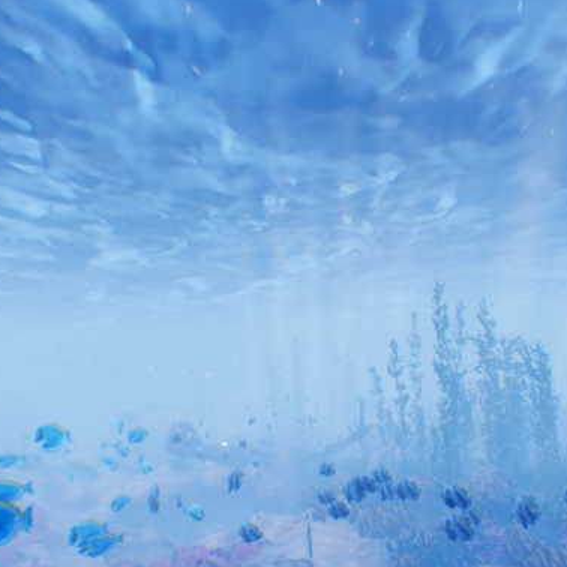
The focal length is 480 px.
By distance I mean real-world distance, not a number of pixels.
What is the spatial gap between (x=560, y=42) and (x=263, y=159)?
366 inches

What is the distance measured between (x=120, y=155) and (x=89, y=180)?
258 cm

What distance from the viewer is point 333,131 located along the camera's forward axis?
15.2m

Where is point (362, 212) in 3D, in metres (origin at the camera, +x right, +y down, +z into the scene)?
(3.74, -3.13, 22.18)

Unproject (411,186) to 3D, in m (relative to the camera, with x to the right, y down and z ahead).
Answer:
(5.24, -3.77, 19.30)

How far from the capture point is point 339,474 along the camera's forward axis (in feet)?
68.5

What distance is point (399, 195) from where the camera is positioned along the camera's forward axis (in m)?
20.2

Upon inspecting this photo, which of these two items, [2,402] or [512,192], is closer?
[512,192]

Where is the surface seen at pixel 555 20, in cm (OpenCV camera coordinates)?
(591, -561, 1042)

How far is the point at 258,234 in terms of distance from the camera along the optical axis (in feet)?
83.2

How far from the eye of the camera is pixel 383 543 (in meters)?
13.9

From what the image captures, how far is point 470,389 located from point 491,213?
19895 millimetres

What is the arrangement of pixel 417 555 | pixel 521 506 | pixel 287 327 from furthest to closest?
pixel 287 327 > pixel 417 555 > pixel 521 506

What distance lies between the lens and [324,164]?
17.4 metres

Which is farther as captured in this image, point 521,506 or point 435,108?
point 435,108

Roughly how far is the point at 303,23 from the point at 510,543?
1369 cm

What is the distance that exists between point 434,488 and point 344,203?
12.2 meters

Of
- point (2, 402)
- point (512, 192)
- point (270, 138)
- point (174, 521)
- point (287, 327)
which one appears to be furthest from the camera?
point (287, 327)

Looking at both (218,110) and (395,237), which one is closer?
(218,110)

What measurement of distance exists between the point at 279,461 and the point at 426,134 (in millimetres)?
17909

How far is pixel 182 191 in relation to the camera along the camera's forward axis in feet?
64.9

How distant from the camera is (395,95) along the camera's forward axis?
13.3 m

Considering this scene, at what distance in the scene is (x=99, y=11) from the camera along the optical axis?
10.9m
